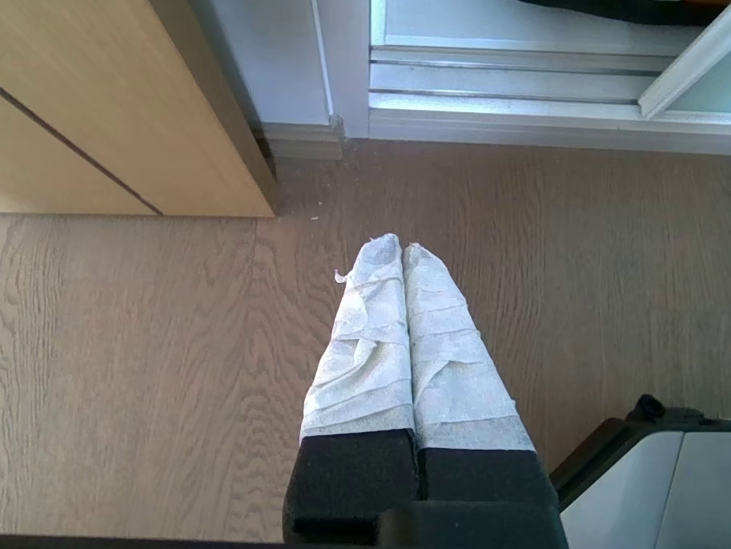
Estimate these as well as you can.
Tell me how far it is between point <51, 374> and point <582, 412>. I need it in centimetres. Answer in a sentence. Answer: A string stretched from point <51, 374> to point <582, 412> would measure 71.0 cm.
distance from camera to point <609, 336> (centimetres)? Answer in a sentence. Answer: The range from the camera to point <609, 336> is 71.0 cm.
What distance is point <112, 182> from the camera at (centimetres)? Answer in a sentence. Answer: Point <112, 182> is at a depth of 58.2 cm.
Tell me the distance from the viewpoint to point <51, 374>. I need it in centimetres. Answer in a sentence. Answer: Point <51, 374> lies at roughly 68.5 cm from the camera.
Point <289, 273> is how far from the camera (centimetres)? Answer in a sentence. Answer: The distance from the camera to point <289, 273> is 71.8 cm.
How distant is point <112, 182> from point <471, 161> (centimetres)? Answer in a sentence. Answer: Measured point to point, point <471, 161> and point <112, 182> are 47.6 cm apart.
